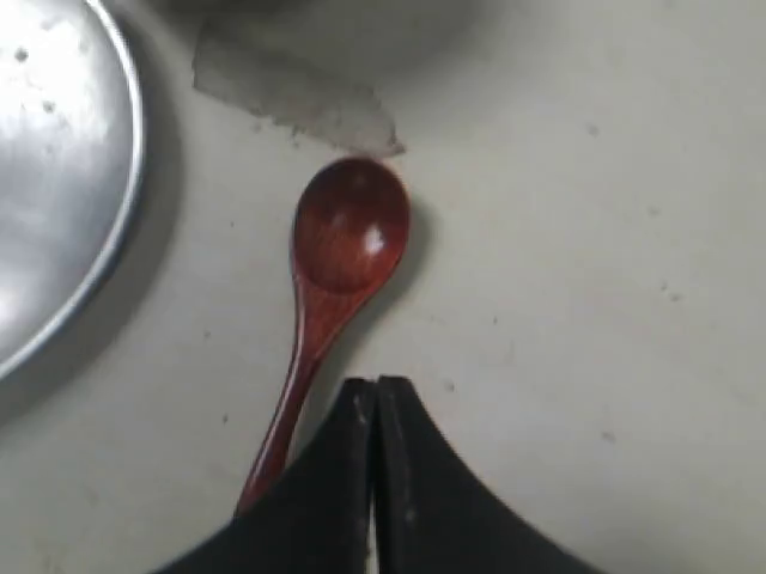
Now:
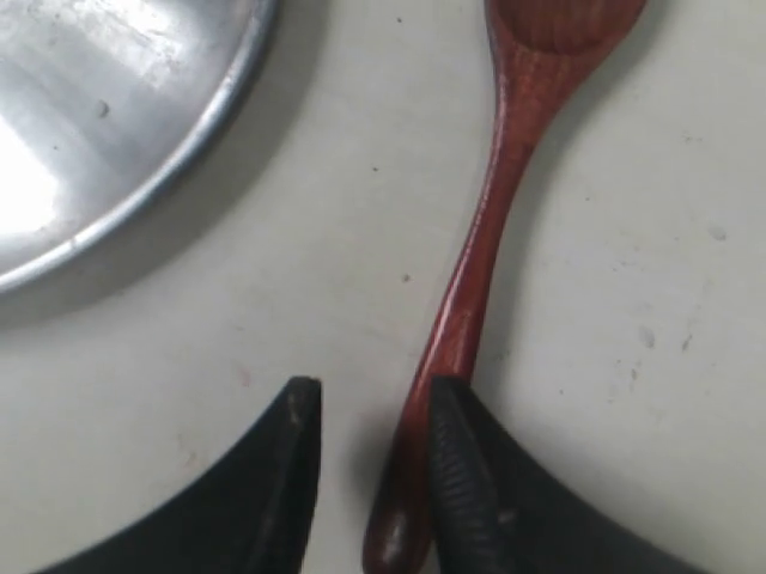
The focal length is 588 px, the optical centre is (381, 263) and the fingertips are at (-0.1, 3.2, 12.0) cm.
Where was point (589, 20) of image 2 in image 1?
[365, 264]
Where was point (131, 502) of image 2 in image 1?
out of view
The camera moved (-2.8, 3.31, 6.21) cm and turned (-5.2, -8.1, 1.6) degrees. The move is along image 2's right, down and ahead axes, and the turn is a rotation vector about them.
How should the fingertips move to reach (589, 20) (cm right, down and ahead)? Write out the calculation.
Match in image 1: (365, 264)
Lens distortion: small
With the camera's turn undone = (365, 264) rotated by (5.2, 8.1, -1.6) degrees = (448, 210)
Disparity in y = 210 - 20 = 190 px
Pixels from centre = 210 - 263 = -53 px
Depth = (focal length * move down - pixels from centre * move ahead) / disparity = (588 * 3.31 - (-53) * 6.21) / 190 = (1946.28 - (-329.13)) / 190 = 2275.41 / 190 = 12.0 cm
Right of the camera = (x - centre x) * depth / focal length = (589 - 381) * 12.0 / 588 = 4.2 cm
Down from the camera = (y - centre y) * depth / focal length = (20 - 263) * 12.0 / 588 = -5.0 cm
Offset = (right, down, depth) - fingertips = (4.2, -5.0, 12.0) - (-0.1, 3.2, 12.0) = (4.3, -8.2, 0.0) cm
Would closing now pinch that exact spot? no
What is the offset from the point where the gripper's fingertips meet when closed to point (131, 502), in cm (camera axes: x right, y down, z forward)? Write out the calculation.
Match in image 1: out of view, so can't triangulate
Depth ≈ 13.5 cm
Right of the camera = (x - centre x) * depth / focal length = (131 - 381) * 13.5 / 588 = -5.7 cm
Down from the camera = (y - centre y) * depth / focal length = (502 - 263) * 13.5 / 588 = 5.5 cm
Offset = (right, down, depth) - fingertips = (-5.7, 5.5, 13.5) - (-0.1, 3.2, 12.0) = (-5.6, 2.3, 1.5) cm
Would closing now pinch that exact spot? no
